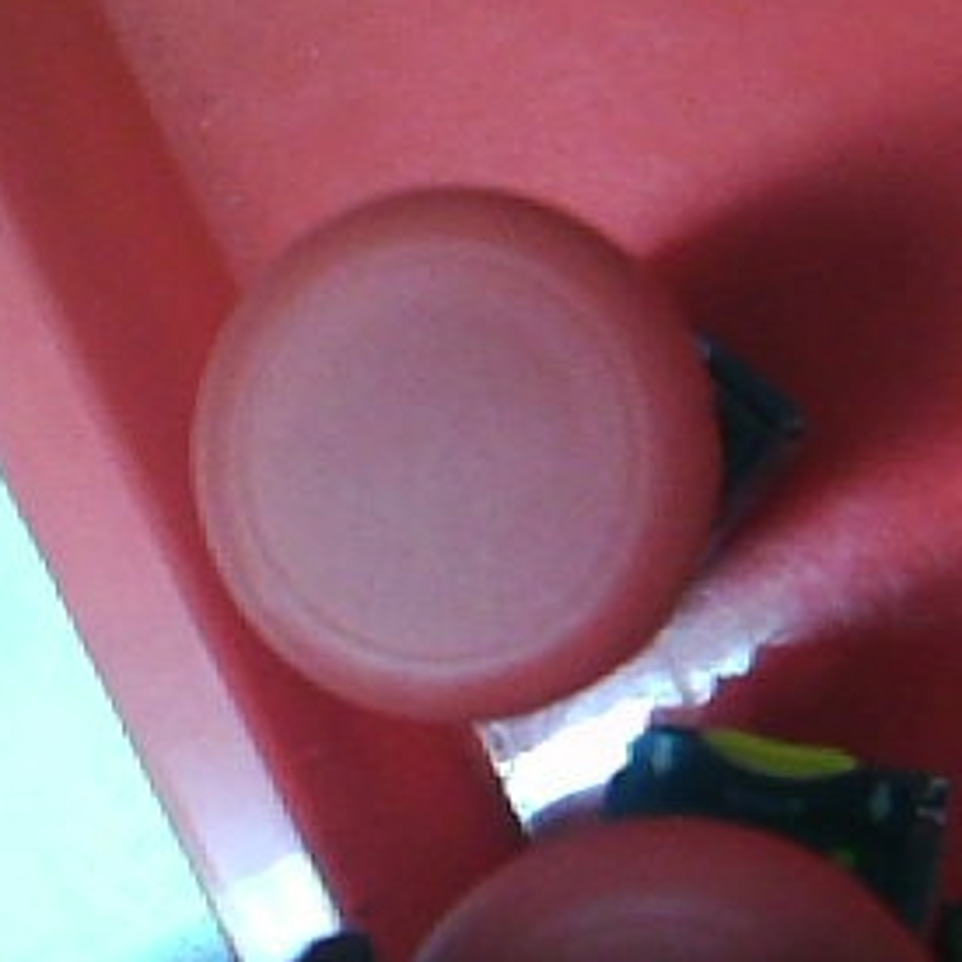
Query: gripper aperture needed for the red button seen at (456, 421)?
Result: Just about 3.8cm.
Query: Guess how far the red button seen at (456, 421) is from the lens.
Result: 12.2cm or so.
